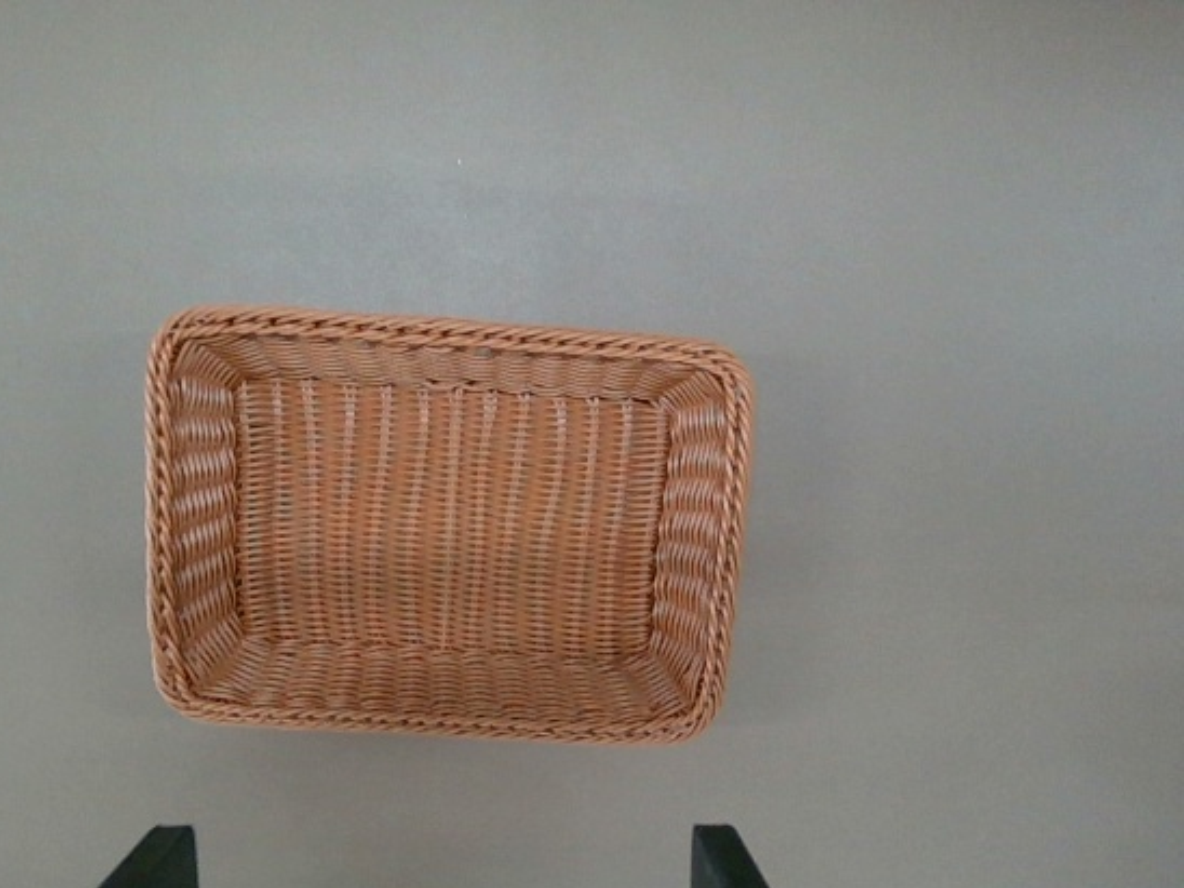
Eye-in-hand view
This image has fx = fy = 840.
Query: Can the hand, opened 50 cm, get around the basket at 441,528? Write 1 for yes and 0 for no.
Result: 1
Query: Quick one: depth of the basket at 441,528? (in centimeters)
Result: 54.1 cm
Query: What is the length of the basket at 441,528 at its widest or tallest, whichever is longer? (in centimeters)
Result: 34.1 cm
